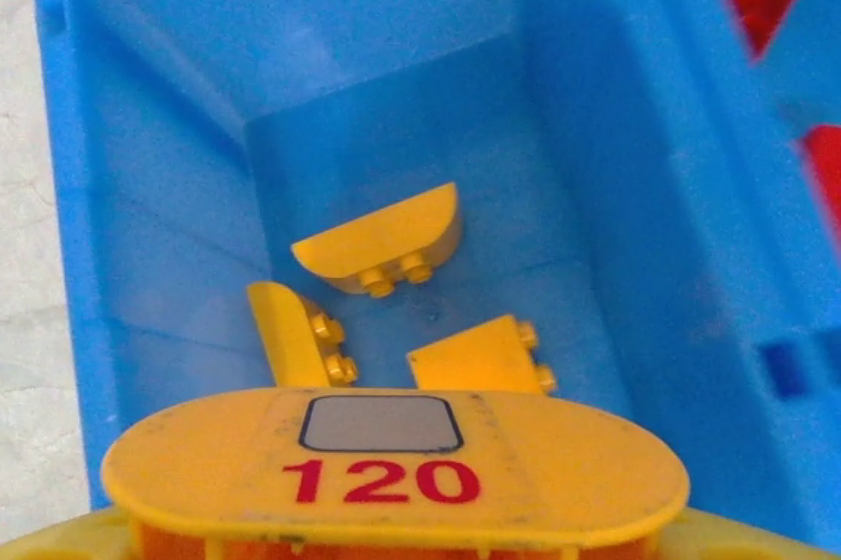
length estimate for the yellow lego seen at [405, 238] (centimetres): 5
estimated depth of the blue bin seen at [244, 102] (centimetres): 25
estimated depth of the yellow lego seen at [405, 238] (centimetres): 21
